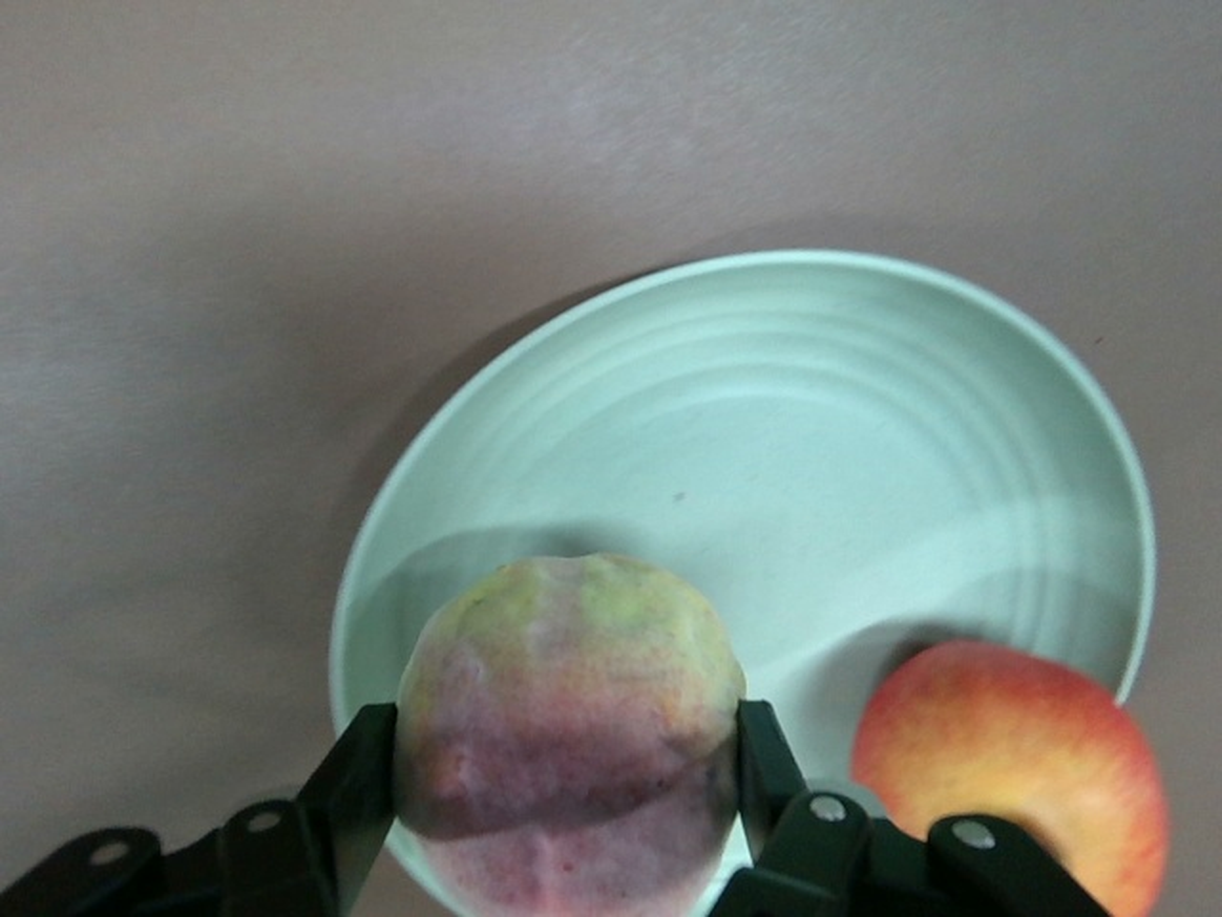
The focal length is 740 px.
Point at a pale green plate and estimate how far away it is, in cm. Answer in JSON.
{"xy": [842, 438], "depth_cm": 20.9}
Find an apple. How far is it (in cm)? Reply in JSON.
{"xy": [978, 726], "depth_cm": 18.6}
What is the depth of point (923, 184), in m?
0.19
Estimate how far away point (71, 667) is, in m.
0.21
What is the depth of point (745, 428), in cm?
20.5
